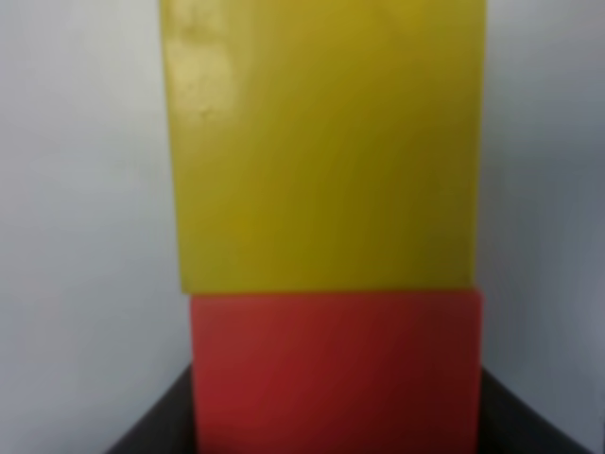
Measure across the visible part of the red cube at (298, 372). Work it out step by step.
Real size: about 4.0 cm
Endpoints: (193, 372), (478, 372)
Size in pixels = 478 - 193 = 285 px
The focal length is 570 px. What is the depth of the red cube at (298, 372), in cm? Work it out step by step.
Depth = focal length * real size / size in pixels = 570 * 4.0 / 285 = 8.0 cm
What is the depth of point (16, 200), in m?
0.114
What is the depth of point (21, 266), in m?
0.117
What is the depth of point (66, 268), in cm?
11.7
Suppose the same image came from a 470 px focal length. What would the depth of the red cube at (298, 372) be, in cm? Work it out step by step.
Depth = focal length * real size / size in pixels = 470 * 4.0 / 285 = 6.6 cm
